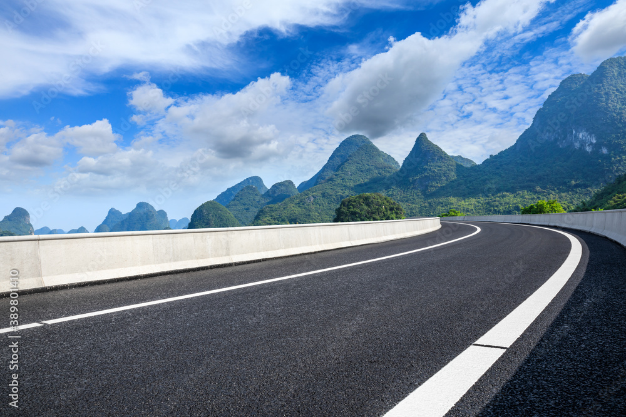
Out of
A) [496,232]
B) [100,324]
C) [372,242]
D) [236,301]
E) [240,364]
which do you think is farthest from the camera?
[496,232]

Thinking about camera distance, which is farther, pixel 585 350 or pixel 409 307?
pixel 409 307

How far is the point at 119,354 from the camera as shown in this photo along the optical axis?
9.15ft

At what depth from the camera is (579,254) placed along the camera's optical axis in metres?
8.55

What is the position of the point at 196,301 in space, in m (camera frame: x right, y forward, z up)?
(-1.56, 4.60, -1.25)

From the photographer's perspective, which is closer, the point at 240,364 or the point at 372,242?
the point at 240,364

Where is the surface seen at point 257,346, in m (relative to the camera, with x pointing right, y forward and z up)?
(-0.47, 2.93, -1.18)

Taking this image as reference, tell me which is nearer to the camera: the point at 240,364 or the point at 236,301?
the point at 240,364

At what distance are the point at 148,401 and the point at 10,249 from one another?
5.16m

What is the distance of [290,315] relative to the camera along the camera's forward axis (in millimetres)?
3803

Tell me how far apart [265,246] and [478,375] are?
7.61 meters

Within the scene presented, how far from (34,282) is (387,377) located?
19.6ft

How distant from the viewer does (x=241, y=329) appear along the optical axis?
3354mm

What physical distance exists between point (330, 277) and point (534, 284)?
3197mm

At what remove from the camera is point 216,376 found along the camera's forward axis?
7.77 ft

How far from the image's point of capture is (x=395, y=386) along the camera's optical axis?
2174 mm

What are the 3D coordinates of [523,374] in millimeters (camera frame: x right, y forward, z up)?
(1414, 2303, -1117)

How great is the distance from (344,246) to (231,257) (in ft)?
16.6

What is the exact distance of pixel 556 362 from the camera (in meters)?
2.47

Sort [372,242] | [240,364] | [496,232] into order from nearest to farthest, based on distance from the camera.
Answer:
[240,364], [372,242], [496,232]

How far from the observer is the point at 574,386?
2.12 meters

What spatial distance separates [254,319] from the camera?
3684mm

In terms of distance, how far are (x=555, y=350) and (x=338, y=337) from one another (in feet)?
5.66
